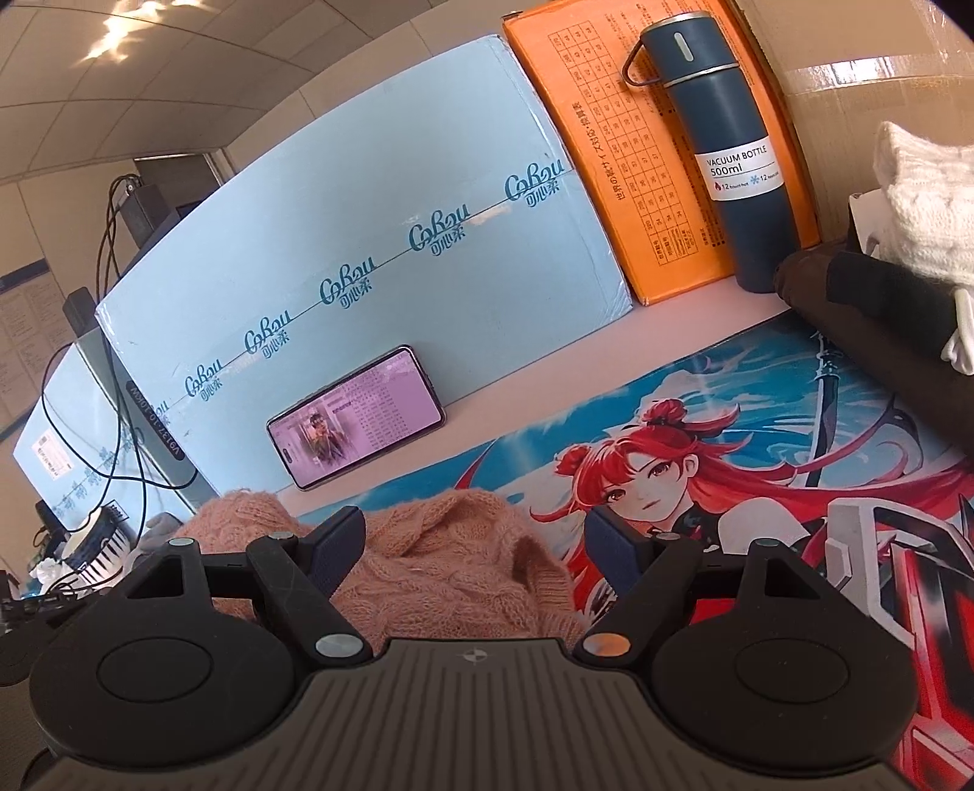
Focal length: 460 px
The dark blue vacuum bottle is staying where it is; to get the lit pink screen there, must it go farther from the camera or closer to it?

closer

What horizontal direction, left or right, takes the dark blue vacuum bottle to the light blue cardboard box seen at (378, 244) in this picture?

left

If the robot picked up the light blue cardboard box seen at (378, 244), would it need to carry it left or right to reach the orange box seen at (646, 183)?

right

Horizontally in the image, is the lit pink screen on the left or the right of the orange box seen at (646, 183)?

left

